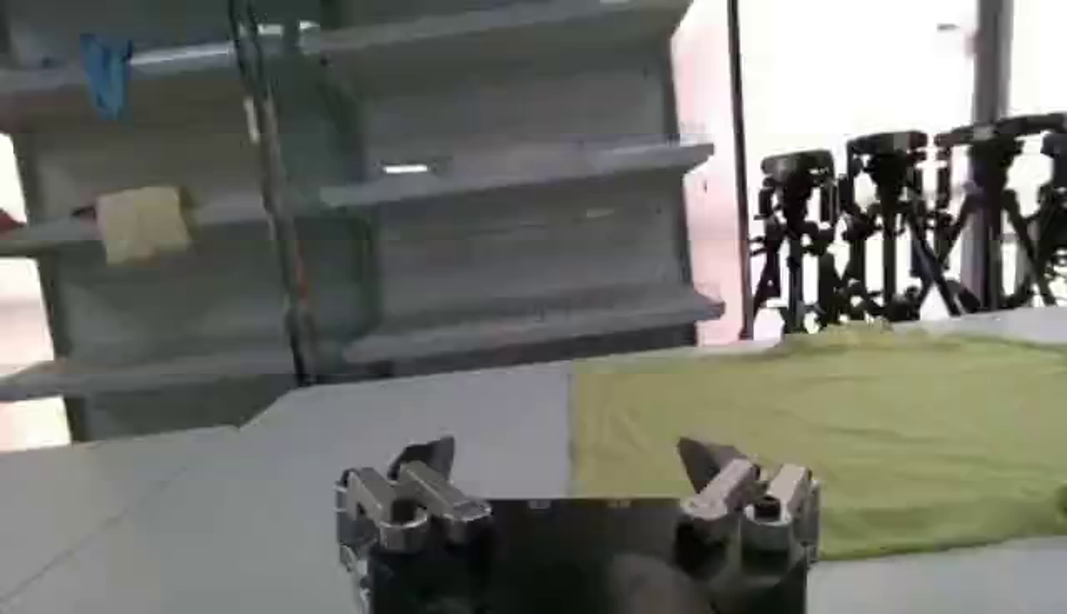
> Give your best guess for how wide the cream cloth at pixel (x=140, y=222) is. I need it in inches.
~7.8 in
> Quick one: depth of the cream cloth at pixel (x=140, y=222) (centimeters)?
~123.2 cm
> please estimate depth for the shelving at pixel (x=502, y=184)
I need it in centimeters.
~121.4 cm
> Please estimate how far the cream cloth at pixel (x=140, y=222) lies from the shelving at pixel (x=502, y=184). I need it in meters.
~0.823 m
